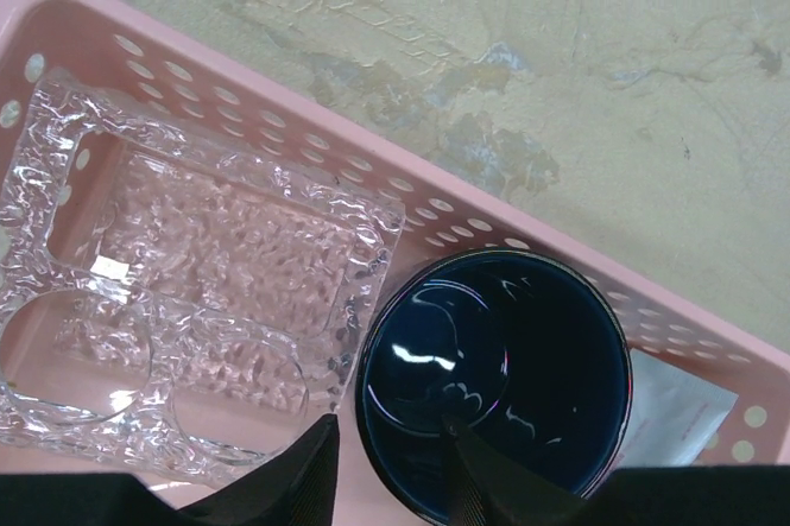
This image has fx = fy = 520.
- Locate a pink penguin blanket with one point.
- This photo doesn't show any pink penguin blanket.
- For alignment with the navy mug located at x=514, y=380, would you move the gripper left or right? Use a full sentence.
- Compared with the jaws, the navy mug located at x=514, y=380 is off to the right.
